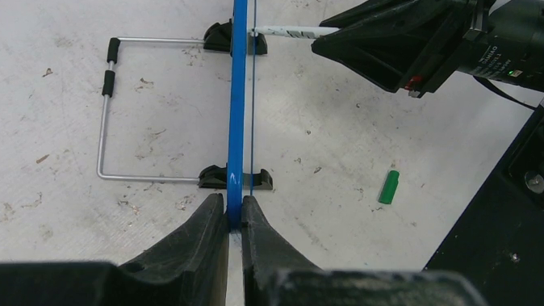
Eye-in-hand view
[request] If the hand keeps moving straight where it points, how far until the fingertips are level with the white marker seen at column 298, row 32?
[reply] around 202 mm
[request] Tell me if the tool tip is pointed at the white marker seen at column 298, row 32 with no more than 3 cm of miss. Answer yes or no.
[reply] no
